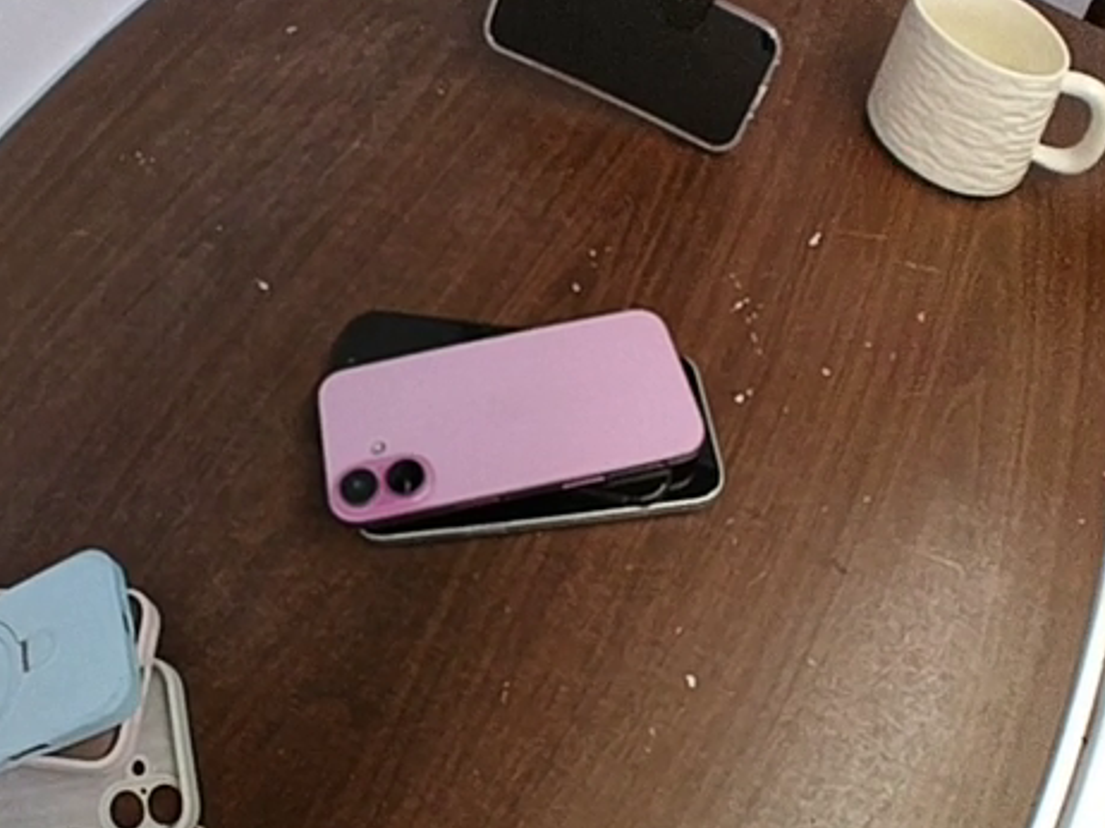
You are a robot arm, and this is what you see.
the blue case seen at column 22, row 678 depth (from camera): 27.7 cm
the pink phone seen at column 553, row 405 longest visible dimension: 14.5 cm
